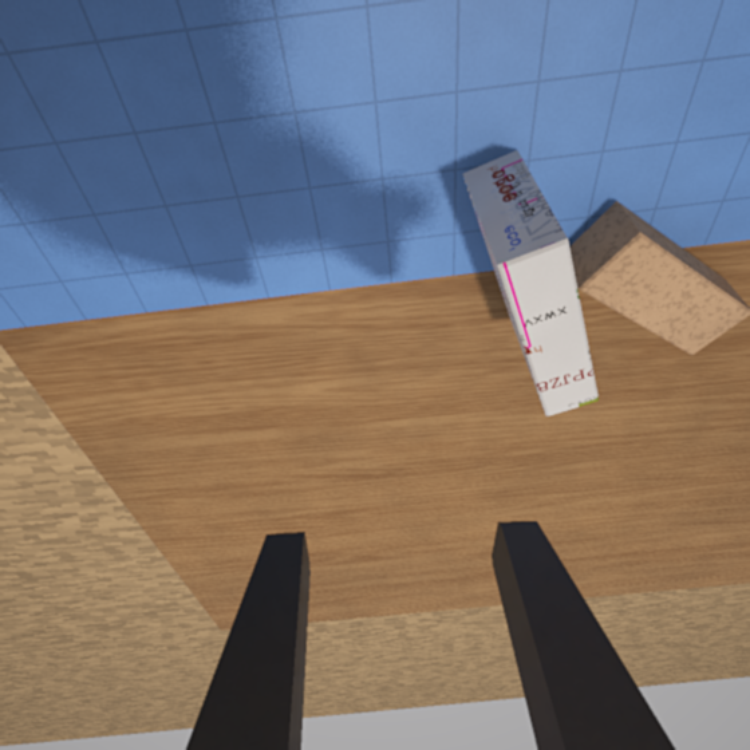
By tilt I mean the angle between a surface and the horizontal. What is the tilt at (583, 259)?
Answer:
90 degrees.
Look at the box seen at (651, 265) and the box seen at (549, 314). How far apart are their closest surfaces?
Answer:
0.5 cm.
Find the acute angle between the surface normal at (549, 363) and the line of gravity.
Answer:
0 degrees.
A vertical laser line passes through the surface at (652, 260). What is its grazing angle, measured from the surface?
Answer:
90 degrees.
